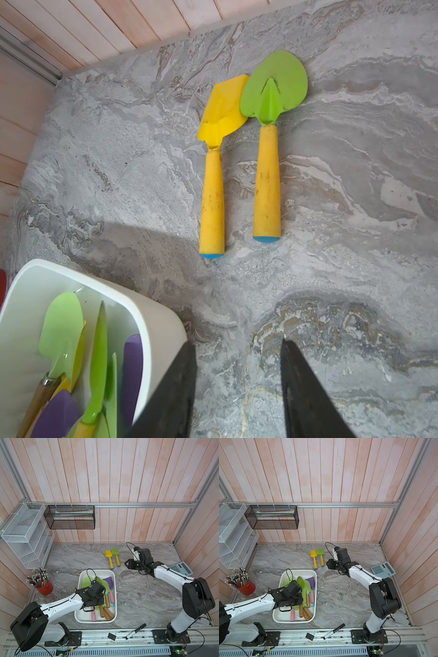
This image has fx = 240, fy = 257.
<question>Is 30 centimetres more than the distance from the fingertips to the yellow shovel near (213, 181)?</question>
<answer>yes</answer>
